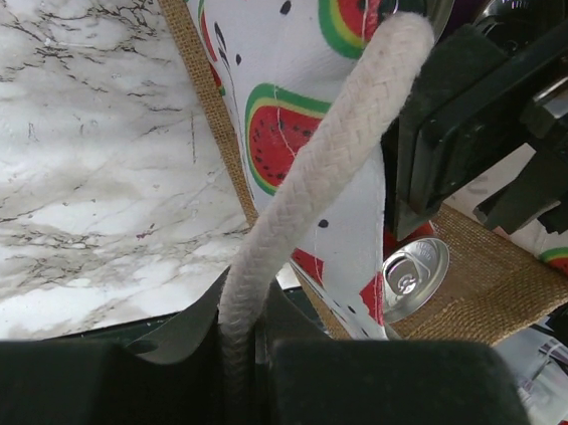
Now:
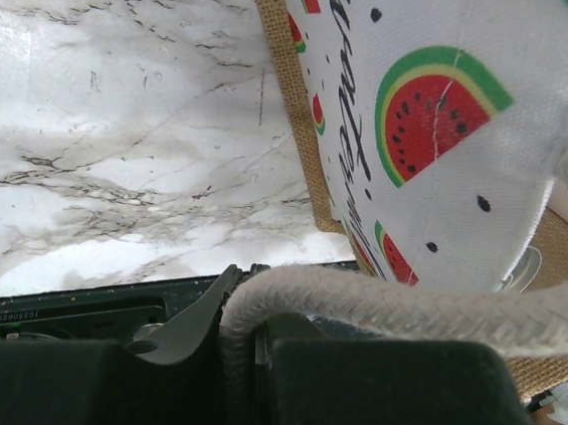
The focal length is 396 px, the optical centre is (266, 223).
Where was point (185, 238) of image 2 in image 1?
[133, 279]
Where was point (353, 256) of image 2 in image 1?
[298, 282]
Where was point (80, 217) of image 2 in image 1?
[24, 266]
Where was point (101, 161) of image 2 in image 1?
[42, 207]
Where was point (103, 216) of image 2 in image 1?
[47, 263]
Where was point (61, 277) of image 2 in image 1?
[5, 332]
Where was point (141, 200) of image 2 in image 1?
[85, 243]
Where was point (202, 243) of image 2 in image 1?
[151, 282]
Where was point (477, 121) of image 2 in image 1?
moved
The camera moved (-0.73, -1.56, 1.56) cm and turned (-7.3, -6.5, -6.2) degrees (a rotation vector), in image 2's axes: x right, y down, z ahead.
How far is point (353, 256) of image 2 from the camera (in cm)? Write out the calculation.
Match in image 1: (298, 282)
Lens distortion: small
With the camera's turn undone = (298, 282) rotated by (7.3, 6.5, 6.2) degrees = (339, 237)
Shift in y = 237 − 256 = -19 px
Pixels from centre = 237 − 223 = 14 px
Depth = (focal length × move down − pixels from centre × move ahead) ÷ shift = (396 × (-1.56) − 14 × 1.56) ÷ (-19) = (-617.76 − 21.84) ÷ (-19) = -639.6 ÷ (-19) = 33.7 cm
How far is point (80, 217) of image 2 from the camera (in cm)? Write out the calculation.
Match in image 1: (24, 266)
Lens distortion: small
With the camera's turn undone = (24, 266) rotated by (7.3, 6.5, 6.2) degrees = (82, 192)
Shift in y = 192 − 217 = -25 px
Pixels from centre = 192 − 223 = -31 px
Depth = (focal length × move down − pixels from centre × move ahead) ÷ shift = (396 × (-1.56) − (-31) × 1.56) ÷ (-25) = (-617.76 − (-48.36)) ÷ (-25) = -569.4 ÷ (-25) = 22.8 cm
